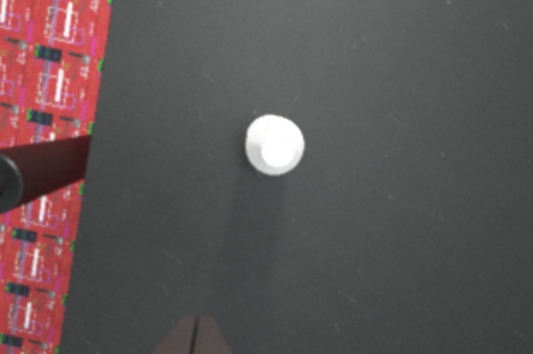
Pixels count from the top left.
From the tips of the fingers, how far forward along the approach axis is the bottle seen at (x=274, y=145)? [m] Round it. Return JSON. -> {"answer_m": 0.27}
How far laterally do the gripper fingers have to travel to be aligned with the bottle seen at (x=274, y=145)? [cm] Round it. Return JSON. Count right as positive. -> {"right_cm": 5}
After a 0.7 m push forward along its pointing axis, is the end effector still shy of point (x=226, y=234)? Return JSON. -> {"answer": false}
